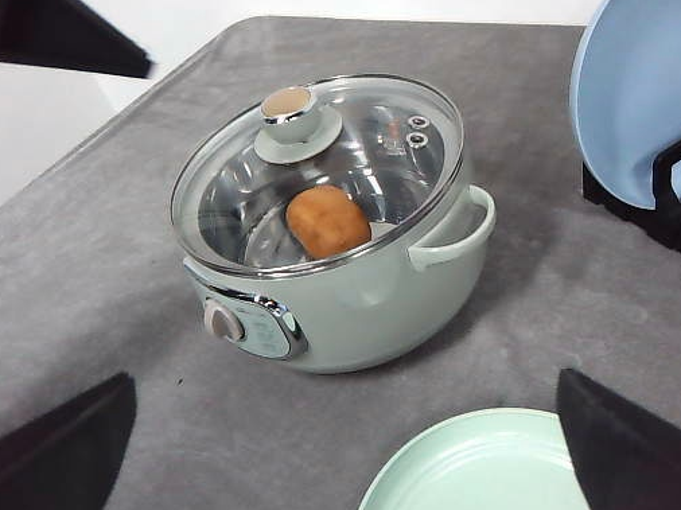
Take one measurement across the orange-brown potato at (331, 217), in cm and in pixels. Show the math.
Real size ~ 5.9 cm
Edge pixels: (295, 236), (356, 205)
Size in pixels = sqrt((356 - 295)**2 + (236 - 205)**2) = 68 px
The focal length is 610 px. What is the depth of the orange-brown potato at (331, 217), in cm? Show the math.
Distance = focal length * real size / size in pixels = 610 * 5.9 / 68 = 52.9 cm
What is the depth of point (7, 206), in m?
0.850
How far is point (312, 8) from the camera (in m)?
1.015
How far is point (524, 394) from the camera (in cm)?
44.3
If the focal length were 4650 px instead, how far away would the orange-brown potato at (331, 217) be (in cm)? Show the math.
Distance = focal length * real size / size in pixels = 4650 * 5.9 / 68 = 403.5 cm
